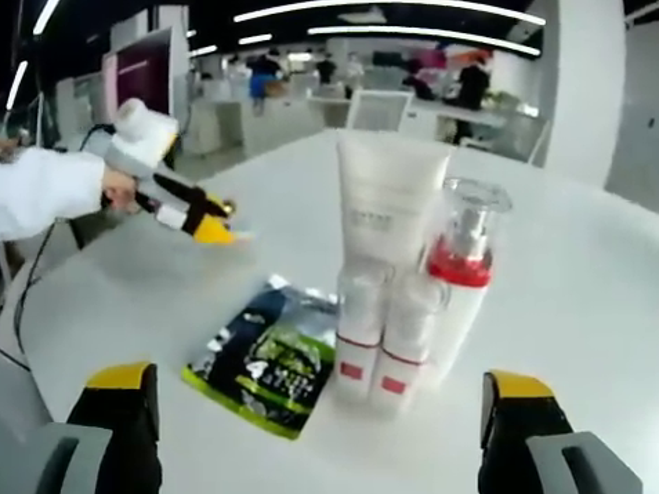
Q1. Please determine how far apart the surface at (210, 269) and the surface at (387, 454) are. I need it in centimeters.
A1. About 28.7 centimeters.

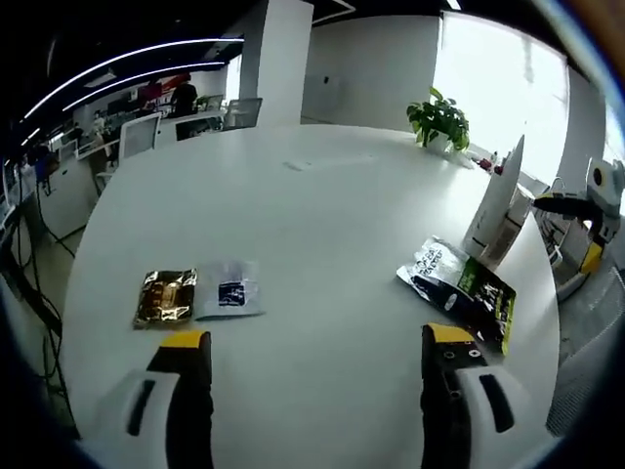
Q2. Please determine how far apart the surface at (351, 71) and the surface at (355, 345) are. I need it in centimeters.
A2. About 334.8 centimeters.

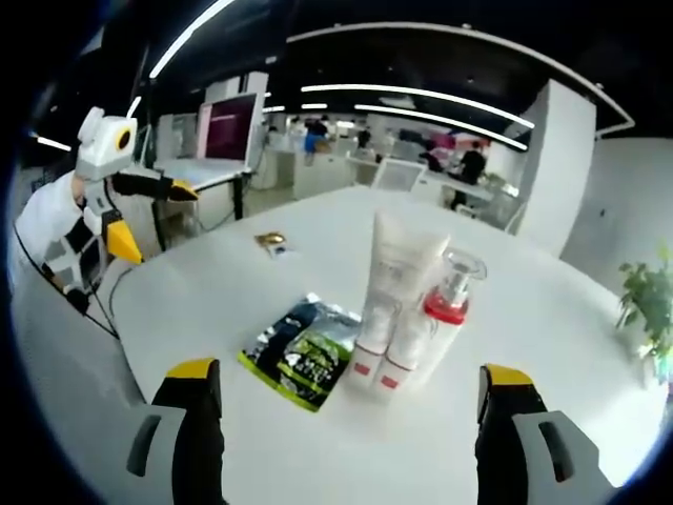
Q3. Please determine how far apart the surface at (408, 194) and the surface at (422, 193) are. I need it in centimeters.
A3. About 34.7 centimeters.

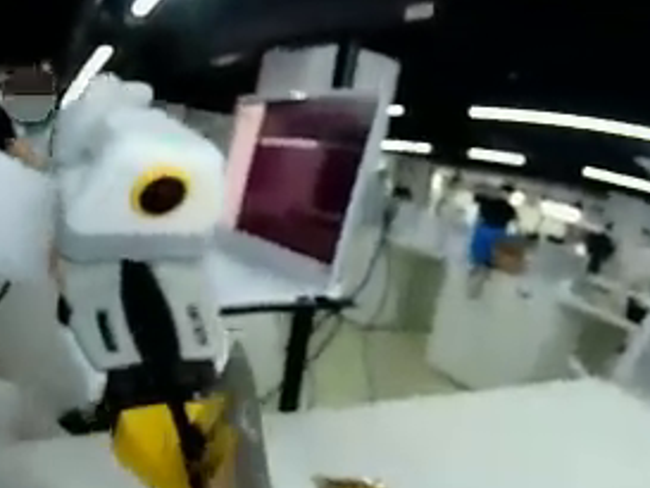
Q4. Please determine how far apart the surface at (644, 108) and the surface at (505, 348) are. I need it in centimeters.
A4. About 268.7 centimeters.

